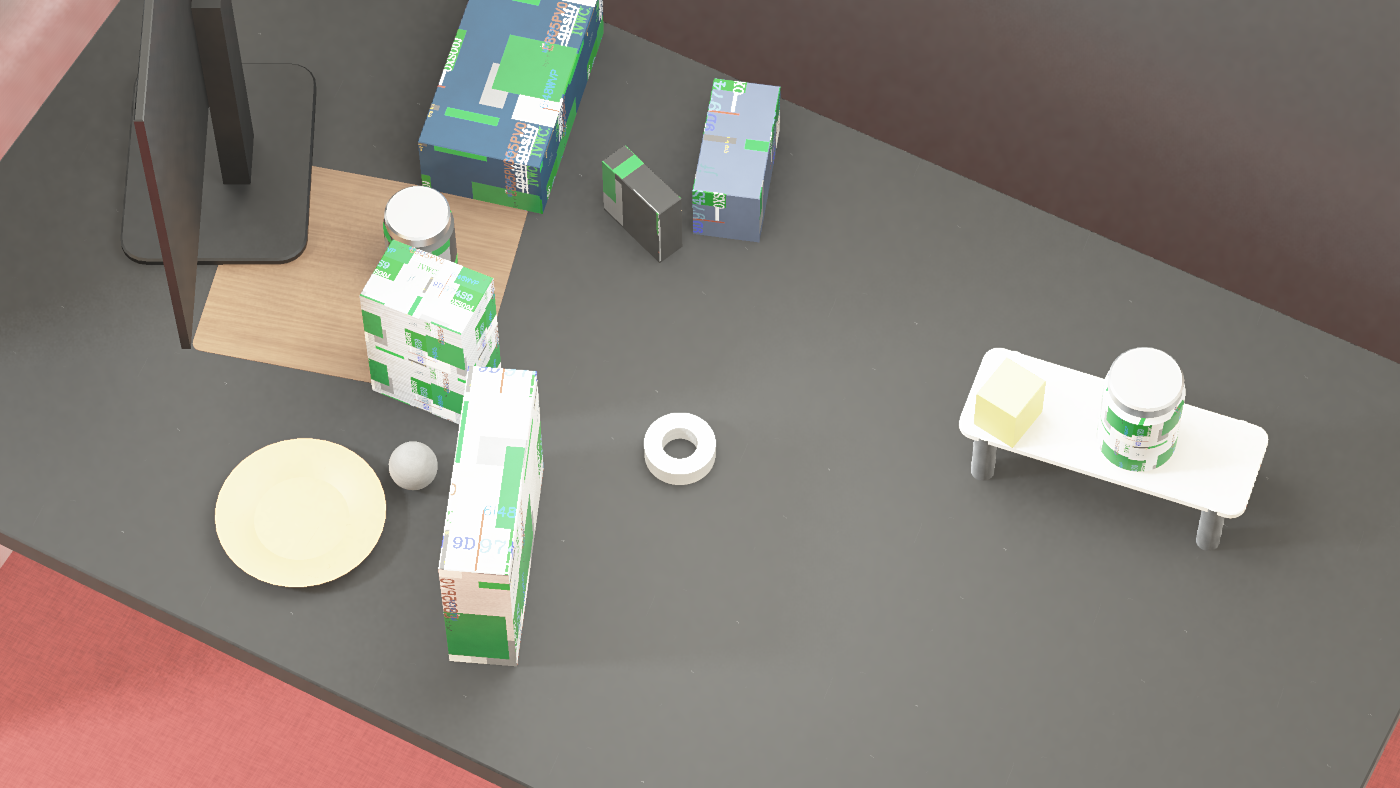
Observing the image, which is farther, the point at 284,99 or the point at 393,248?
the point at 284,99

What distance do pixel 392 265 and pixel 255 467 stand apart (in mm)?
225

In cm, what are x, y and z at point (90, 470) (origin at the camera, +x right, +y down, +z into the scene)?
(-53.7, 6.7, 366.7)

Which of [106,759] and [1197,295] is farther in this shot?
[106,759]

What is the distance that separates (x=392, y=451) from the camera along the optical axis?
12.060ft

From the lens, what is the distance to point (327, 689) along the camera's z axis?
3555 mm

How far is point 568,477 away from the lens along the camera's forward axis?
12.012ft

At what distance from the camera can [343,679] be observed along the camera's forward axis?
11.675 feet

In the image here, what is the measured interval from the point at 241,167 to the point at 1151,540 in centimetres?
89.2

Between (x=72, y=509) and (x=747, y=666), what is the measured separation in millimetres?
611

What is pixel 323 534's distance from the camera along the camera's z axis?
3.628 m

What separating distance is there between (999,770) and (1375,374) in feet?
1.722

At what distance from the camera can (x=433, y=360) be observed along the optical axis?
3611 mm

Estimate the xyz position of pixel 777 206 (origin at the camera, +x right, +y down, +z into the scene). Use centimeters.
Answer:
(7.1, -17.2, 380.9)

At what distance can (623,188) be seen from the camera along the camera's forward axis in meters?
3.738

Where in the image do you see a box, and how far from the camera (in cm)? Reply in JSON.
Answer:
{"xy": [642, 203], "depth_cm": 372.3}

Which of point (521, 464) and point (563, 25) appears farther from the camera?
point (563, 25)

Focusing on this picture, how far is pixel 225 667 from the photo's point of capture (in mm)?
4373
